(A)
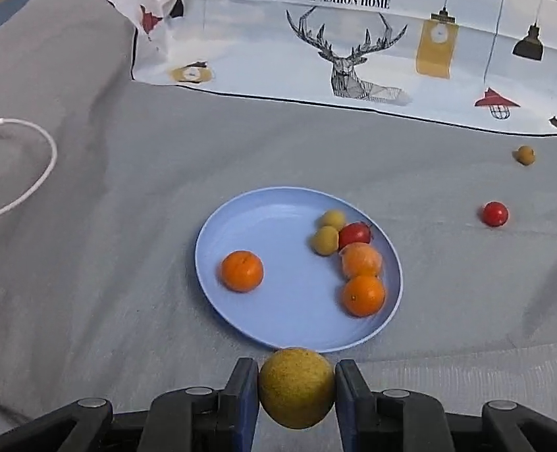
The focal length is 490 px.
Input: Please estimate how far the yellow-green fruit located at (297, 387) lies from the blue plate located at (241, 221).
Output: My estimate is 37.7 centimetres.
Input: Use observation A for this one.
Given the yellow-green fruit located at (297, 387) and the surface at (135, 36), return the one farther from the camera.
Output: The surface at (135, 36) sits farther back.
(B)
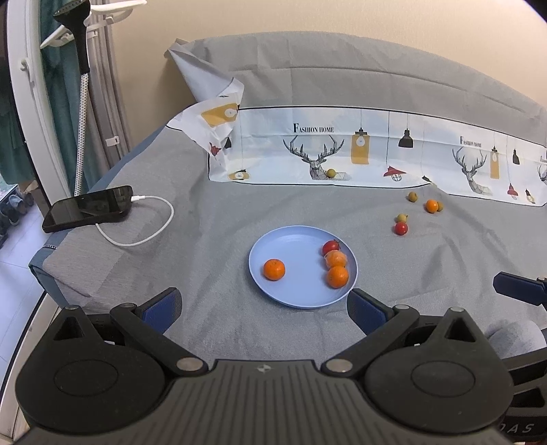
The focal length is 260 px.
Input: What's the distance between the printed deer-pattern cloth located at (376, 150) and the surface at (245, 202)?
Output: I'd say 46.7 centimetres.
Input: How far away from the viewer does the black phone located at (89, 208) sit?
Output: Somewhere near 31.6 centimetres.
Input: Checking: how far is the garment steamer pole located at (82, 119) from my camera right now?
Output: The garment steamer pole located at (82, 119) sits about 56.3 centimetres away.
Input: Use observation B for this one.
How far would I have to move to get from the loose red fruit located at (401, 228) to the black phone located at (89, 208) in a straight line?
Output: I'd say 60.8 centimetres.
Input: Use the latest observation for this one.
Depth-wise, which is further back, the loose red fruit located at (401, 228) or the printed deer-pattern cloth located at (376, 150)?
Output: The printed deer-pattern cloth is the more distant one.
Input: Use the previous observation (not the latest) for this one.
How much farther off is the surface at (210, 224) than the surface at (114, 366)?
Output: That's about 8.9 centimetres.
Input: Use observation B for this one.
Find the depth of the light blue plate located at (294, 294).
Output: The depth is 41.1 centimetres.
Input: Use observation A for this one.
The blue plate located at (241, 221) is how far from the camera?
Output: Roughly 49.2 centimetres.
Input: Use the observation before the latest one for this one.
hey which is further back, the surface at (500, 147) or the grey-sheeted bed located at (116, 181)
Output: The surface at (500, 147) is the more distant one.
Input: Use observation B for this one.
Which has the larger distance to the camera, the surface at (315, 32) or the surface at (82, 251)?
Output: It would be the surface at (315, 32).
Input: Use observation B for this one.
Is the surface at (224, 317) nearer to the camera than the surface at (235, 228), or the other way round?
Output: The surface at (224, 317) sits closer.
